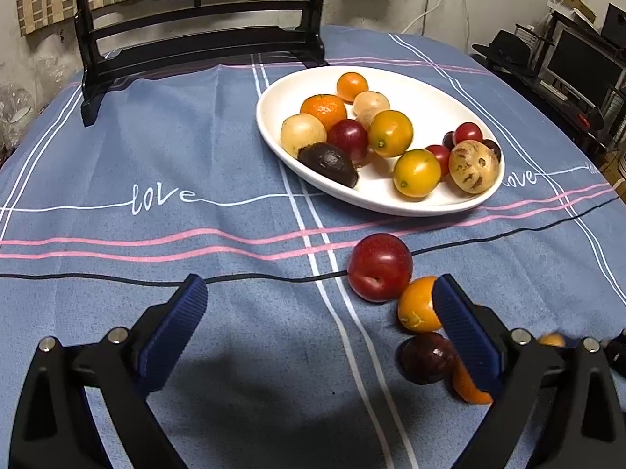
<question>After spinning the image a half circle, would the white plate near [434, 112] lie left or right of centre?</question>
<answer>left</answer>
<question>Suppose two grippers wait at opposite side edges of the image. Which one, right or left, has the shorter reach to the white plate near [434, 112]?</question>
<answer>right</answer>
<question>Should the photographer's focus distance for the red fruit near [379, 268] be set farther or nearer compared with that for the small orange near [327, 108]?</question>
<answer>nearer</answer>
